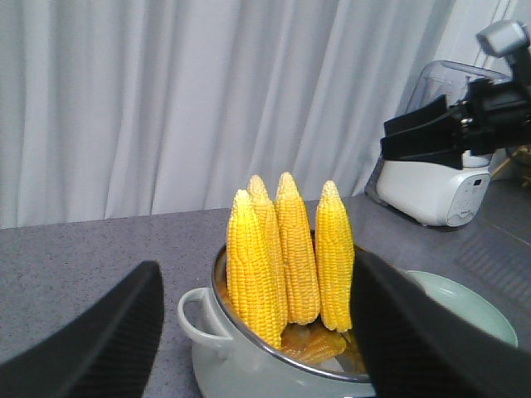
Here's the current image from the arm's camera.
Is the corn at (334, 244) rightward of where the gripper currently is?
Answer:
yes
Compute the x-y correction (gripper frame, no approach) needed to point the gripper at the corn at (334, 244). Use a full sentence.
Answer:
The alignment correction needed for the corn at (334, 244) in the gripper frame is 10.0 centimetres to the right and 17.7 centimetres down.
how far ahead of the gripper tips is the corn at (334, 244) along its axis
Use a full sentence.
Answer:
Moving straight along its axis, the tool tip reaches the level of the corn at (334, 244) after 32.6 centimetres.
